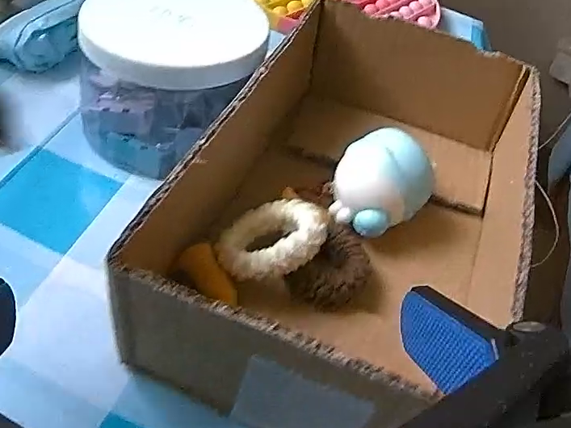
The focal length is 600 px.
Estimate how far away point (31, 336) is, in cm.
23.3
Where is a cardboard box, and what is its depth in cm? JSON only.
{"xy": [304, 376], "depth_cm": 17.6}
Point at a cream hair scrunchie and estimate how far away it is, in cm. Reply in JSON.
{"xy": [291, 220], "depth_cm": 25.9}
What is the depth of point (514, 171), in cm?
26.6
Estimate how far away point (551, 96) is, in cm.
115.1
